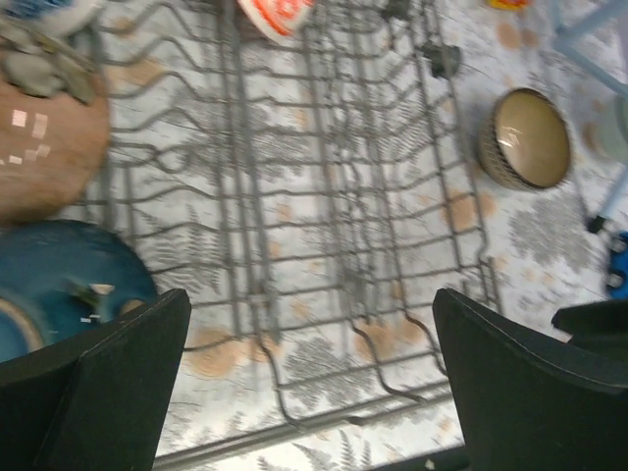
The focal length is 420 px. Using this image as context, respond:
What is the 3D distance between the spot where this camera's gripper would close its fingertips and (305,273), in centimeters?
22.6

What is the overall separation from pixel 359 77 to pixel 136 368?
0.397m

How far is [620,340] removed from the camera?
20.2 cm

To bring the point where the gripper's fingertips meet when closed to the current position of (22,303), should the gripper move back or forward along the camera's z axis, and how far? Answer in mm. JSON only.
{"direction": "forward", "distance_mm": 52}

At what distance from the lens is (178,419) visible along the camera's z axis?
1.030ft

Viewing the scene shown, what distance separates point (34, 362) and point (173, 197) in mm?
274

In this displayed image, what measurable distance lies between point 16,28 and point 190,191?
0.153m

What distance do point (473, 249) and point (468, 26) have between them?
28.3 cm

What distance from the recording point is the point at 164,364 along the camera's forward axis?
12.4cm

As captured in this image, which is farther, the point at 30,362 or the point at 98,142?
the point at 98,142

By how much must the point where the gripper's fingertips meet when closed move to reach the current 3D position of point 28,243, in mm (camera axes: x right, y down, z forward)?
(-149, -16, 71)

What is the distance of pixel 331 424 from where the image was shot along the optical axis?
0.358m

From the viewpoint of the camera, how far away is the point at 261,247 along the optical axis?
36.2 centimetres

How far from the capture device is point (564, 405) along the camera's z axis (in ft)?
0.234

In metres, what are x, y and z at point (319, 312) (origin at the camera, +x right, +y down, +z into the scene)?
(0.005, 0.068, 0.373)

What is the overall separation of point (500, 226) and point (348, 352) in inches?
9.37

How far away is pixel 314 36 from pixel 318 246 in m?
0.214

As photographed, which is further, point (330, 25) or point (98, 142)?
point (330, 25)

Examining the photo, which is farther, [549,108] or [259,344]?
[549,108]

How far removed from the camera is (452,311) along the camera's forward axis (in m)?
0.130

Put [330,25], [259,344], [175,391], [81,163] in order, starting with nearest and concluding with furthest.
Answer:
[81,163], [175,391], [259,344], [330,25]

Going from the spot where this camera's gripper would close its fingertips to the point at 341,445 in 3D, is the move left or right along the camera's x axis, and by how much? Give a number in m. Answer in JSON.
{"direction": "right", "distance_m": 0.024}

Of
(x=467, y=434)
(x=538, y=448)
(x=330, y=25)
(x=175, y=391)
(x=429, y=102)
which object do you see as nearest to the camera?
(x=538, y=448)

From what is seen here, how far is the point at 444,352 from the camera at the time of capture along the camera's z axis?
137mm

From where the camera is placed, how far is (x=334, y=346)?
1.221 ft

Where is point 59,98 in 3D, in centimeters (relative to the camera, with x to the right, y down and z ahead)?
(-14.2, -7.6, 23.5)

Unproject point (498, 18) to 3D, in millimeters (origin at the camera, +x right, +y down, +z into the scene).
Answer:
(241, -283, 544)
